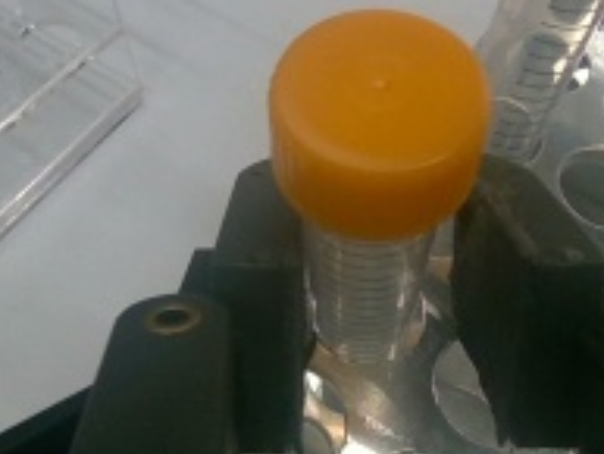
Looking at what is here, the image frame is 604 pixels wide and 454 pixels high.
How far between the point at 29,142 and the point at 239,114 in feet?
0.216

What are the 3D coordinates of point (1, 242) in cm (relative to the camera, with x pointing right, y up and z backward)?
(-8.8, -0.4, -20.2)

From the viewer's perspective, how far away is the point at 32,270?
19.8 cm

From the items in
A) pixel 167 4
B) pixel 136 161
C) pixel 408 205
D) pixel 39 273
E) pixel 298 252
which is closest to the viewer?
pixel 408 205

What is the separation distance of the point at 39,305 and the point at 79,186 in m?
0.040

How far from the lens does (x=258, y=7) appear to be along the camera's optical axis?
0.252 m

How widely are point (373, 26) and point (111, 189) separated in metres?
0.167

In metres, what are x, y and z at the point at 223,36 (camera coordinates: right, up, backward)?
(-0.028, 0.069, -0.245)

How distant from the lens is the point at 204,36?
0.803 feet

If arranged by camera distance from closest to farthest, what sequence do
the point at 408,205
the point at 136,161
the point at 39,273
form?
1. the point at 408,205
2. the point at 39,273
3. the point at 136,161

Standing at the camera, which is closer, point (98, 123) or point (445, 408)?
point (445, 408)

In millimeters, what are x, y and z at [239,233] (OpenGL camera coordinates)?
(-7, -1, -78)

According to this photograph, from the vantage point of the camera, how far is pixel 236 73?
23.6 centimetres

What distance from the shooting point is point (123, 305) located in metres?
0.193

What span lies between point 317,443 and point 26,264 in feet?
0.421

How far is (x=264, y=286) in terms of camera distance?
7.3cm

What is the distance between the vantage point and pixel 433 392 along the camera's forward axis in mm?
105

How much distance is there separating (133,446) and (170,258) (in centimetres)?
14.7

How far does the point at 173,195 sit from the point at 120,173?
19 mm

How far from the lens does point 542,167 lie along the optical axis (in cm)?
12.8

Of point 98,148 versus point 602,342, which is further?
point 98,148

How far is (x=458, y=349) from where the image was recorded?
0.352ft

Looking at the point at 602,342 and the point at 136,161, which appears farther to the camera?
the point at 136,161
